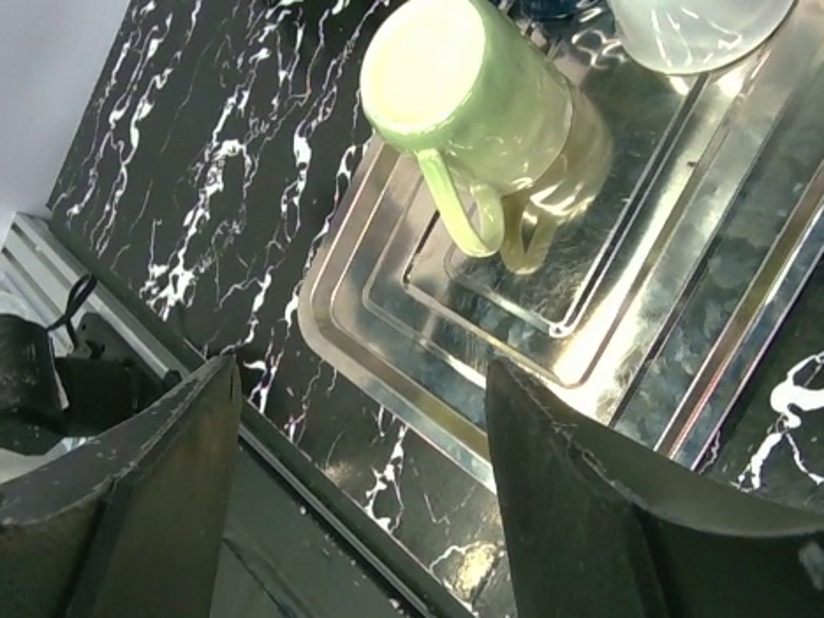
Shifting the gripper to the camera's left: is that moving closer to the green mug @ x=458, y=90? no
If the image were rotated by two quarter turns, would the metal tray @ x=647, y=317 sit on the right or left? left
